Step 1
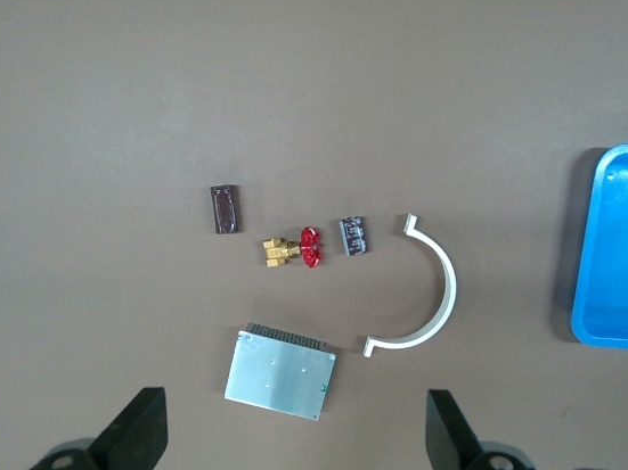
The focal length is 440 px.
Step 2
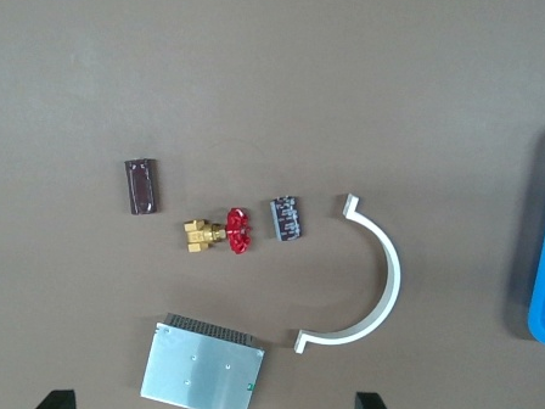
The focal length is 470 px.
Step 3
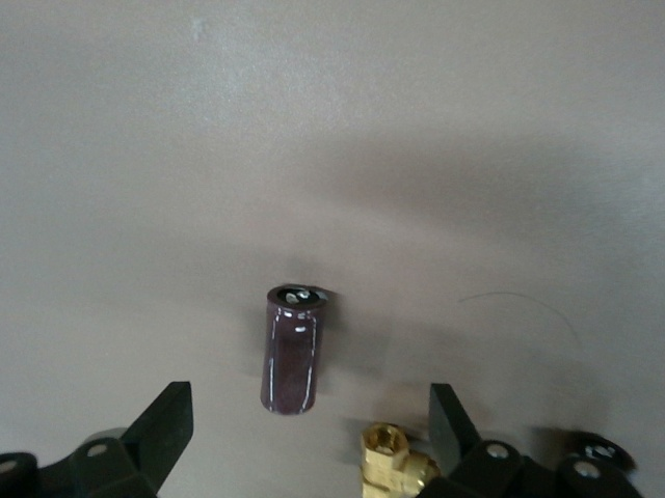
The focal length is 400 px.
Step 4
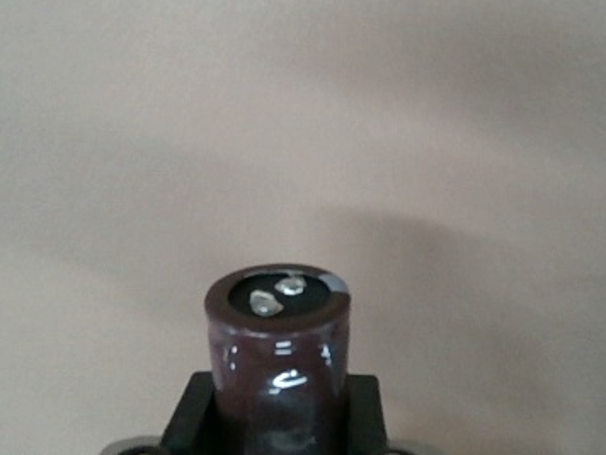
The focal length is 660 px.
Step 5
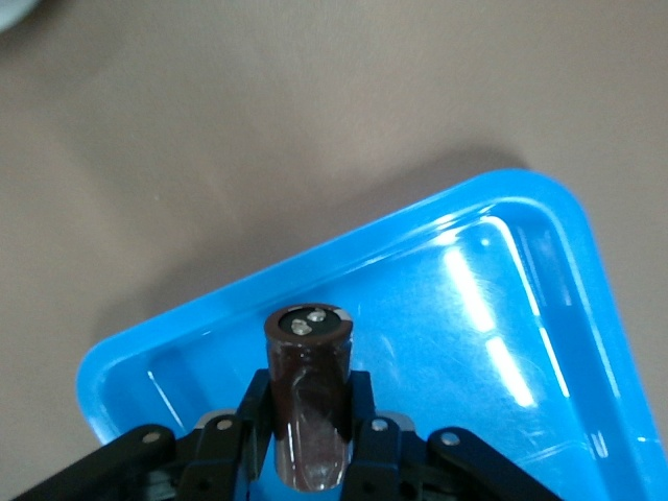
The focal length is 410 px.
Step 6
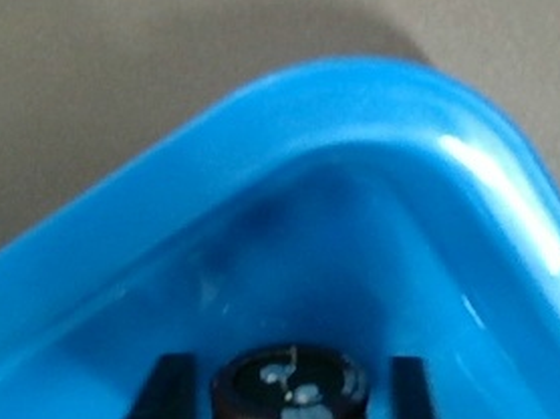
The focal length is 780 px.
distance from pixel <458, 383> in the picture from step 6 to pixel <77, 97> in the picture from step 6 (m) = 0.098
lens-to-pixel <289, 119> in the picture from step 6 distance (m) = 0.119
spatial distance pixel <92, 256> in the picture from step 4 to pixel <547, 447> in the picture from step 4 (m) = 0.162
